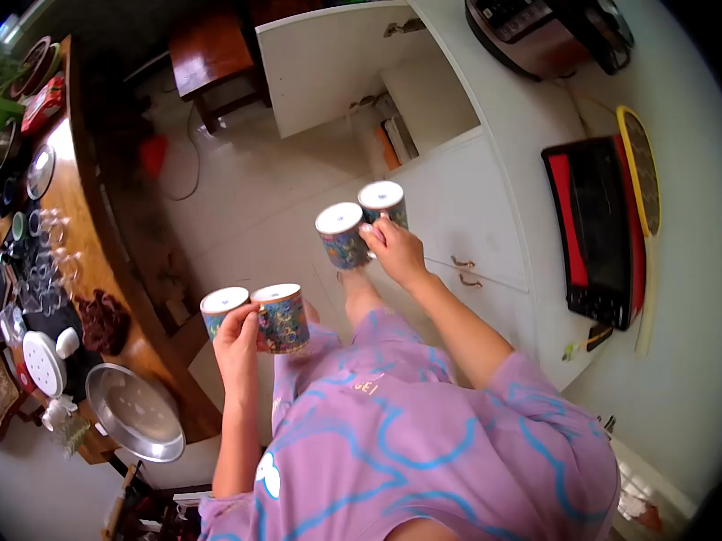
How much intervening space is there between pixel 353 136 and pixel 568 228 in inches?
39.78

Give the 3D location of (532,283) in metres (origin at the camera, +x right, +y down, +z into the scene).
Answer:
(0.363, 0.024, 0.501)

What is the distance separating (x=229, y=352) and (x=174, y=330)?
1.881ft

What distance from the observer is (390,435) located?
200 millimetres

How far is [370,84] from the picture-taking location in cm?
82.0

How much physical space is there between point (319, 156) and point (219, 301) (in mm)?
934

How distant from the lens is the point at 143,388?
0.429 metres

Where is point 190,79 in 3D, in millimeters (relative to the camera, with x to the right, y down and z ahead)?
(-517, -611, 587)

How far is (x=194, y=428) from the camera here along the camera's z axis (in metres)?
0.497

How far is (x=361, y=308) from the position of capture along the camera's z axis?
30.21 inches

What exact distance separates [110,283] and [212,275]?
71.5 centimetres

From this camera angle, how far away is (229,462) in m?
0.282

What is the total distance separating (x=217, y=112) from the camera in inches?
34.45

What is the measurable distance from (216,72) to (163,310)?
783 millimetres

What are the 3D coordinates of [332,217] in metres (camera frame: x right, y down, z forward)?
(-0.051, -0.096, 0.497)

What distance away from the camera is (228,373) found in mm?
313

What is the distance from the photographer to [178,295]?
2.734 feet
